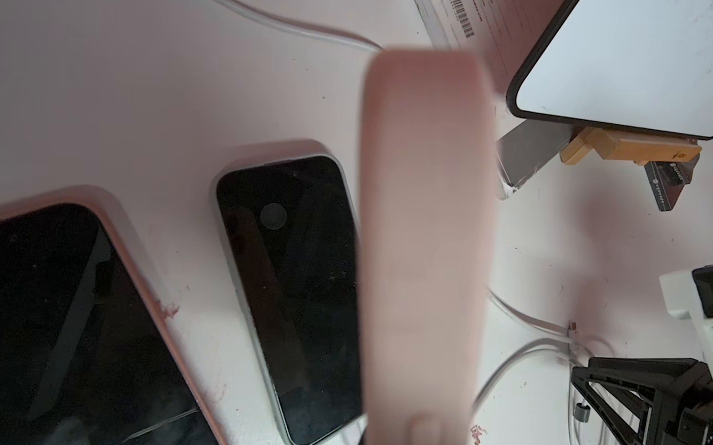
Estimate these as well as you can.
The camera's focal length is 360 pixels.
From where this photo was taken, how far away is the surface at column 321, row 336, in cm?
20.7 centimeters
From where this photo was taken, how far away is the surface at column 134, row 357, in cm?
16.9 centimeters
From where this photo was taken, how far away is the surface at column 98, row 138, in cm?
18.2 centimeters
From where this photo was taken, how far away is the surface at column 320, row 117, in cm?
23.0 centimeters
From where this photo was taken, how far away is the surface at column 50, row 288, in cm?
16.0 centimeters
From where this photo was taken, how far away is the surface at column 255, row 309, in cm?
19.4 centimeters
